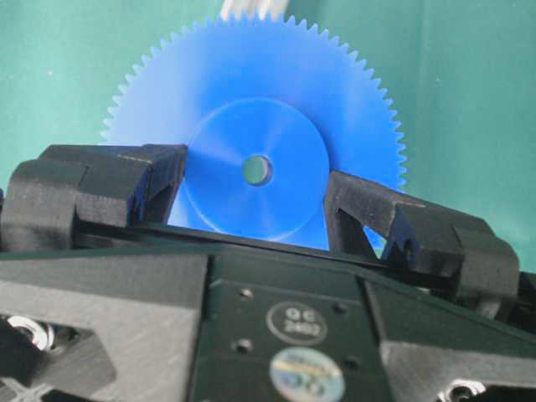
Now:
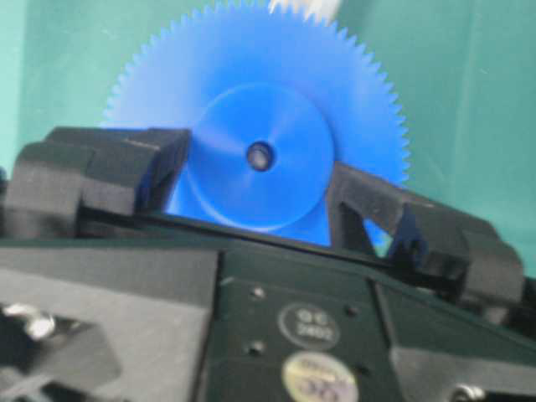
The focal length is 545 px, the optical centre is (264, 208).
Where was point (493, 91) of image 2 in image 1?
[452, 115]
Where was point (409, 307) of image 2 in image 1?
on the gripper
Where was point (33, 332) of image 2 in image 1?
moved
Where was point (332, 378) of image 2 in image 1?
moved
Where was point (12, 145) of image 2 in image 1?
out of view
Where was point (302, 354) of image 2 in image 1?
moved
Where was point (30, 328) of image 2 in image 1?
moved
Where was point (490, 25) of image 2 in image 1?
[447, 52]
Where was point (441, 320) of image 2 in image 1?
on the gripper
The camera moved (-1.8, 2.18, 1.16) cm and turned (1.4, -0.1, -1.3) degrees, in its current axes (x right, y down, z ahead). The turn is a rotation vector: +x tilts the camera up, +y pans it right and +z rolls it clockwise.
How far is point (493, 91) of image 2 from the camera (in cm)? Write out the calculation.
In image 1: (452, 115)
Lens distortion: small
Without the rotation = (452, 115) rotated by (-1.4, 0.1, 1.3) degrees = (454, 133)
Disparity in y = 133 − 91 = 42 px
Pixels from centre = 133 − 208 = -75 px
Depth = (focal length × move down − pixels from centre × move ahead) / disparity = (545 × 2.18 − (-75) × 1.16) / 42 = (1188.1 − (-87)) / 42 = 1275.1 / 42 = 30.4 cm
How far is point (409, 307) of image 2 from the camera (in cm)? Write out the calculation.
In image 1: it moves with the camera, so can't triangulate
Depth ≈ 9.9 cm
